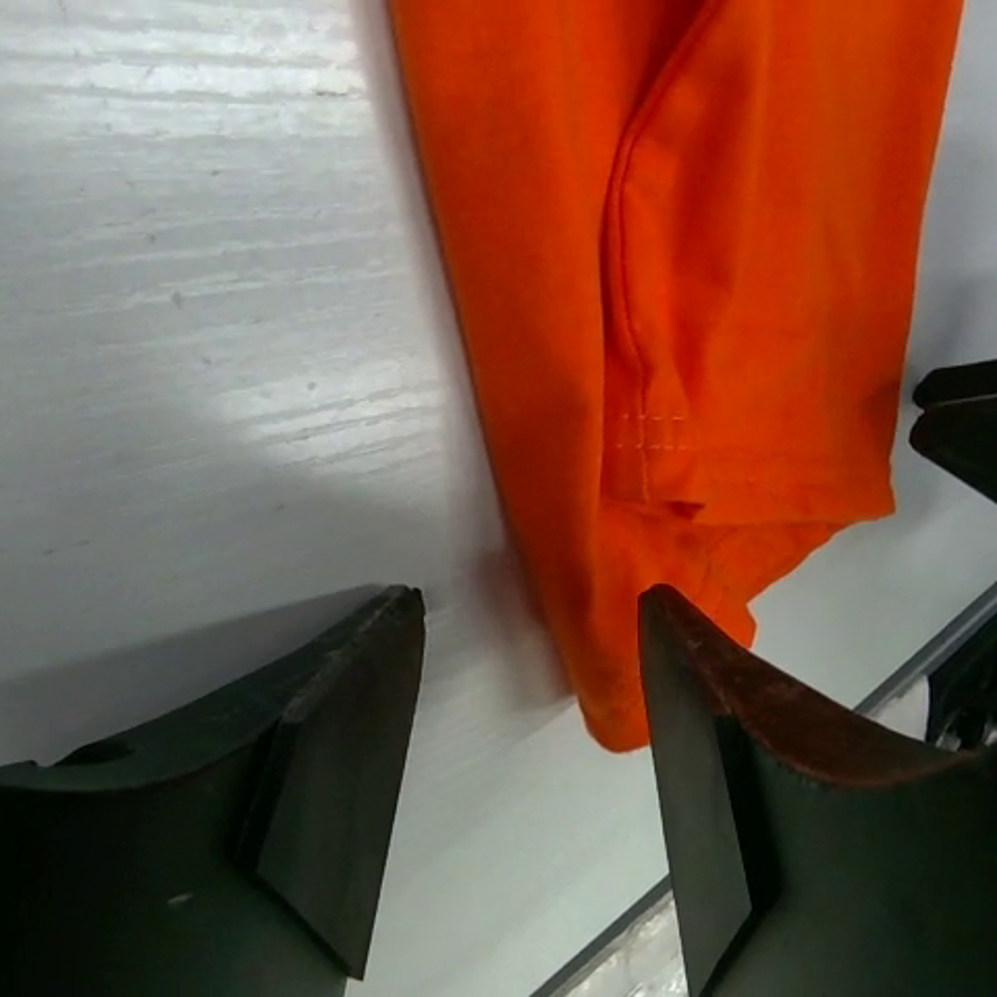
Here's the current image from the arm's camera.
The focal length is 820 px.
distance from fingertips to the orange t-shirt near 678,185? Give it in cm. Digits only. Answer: 9
